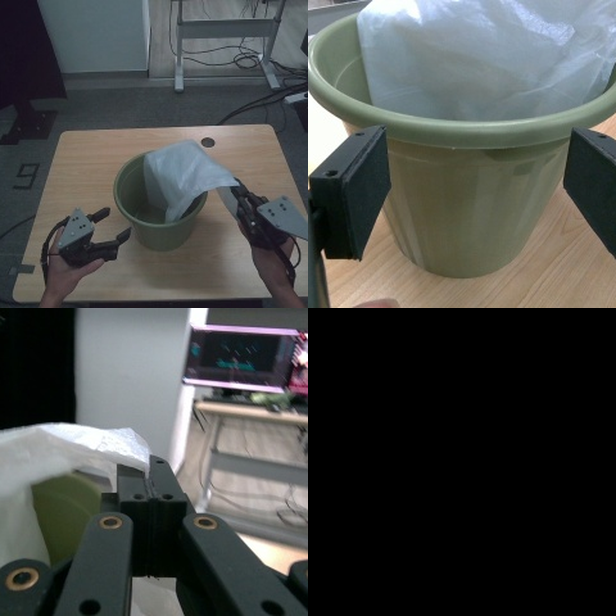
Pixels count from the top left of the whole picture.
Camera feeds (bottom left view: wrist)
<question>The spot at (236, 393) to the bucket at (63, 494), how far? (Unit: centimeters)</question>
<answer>181.1</answer>
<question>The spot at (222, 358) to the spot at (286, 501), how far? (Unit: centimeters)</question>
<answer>120.1</answer>
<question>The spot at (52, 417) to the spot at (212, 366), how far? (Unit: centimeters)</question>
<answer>103.8</answer>
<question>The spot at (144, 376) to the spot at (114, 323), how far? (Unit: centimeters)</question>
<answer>37.5</answer>
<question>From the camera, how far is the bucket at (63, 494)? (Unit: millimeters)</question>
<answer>300</answer>
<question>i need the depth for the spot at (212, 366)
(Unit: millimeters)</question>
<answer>1779</answer>
